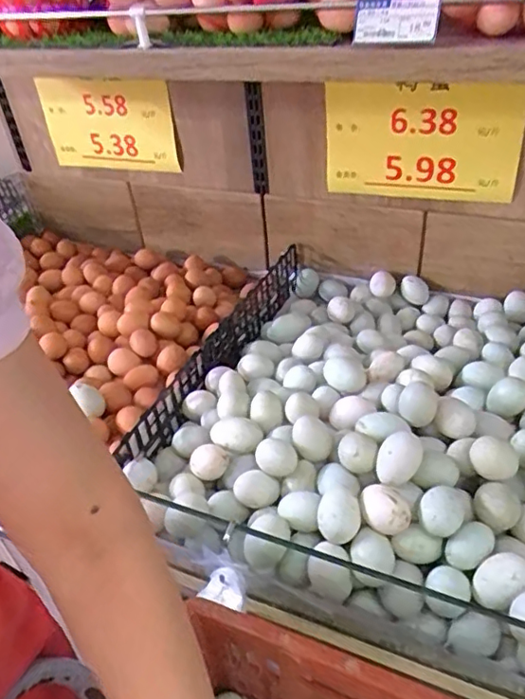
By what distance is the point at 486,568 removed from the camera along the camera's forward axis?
553 mm

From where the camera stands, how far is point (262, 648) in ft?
1.54

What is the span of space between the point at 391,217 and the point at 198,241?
0.38 m

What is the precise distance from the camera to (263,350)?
2.876ft

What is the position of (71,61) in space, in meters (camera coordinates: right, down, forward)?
(-0.228, -0.344, 0.694)

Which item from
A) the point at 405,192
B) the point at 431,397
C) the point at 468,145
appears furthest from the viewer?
the point at 405,192

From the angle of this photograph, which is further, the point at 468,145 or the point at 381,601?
the point at 468,145

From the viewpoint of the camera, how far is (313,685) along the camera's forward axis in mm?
464

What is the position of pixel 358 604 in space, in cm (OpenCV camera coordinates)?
(9.9, 26.3, 58.2)

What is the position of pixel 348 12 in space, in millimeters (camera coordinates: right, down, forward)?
(81, -317, 554)

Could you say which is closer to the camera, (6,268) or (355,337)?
(6,268)

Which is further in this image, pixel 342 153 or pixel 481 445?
pixel 342 153

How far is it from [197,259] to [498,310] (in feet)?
1.80

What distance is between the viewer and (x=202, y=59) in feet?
2.01

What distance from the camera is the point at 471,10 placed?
1.634 ft

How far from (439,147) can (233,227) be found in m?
0.41

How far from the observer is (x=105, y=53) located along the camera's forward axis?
2.206 feet

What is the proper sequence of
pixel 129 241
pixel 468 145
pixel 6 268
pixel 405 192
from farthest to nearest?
1. pixel 129 241
2. pixel 405 192
3. pixel 468 145
4. pixel 6 268

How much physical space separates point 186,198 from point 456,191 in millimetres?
485

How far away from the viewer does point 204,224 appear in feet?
3.68

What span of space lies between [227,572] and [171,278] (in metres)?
0.61

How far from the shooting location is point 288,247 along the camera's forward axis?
1.05 metres

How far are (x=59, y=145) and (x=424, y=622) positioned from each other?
991 millimetres
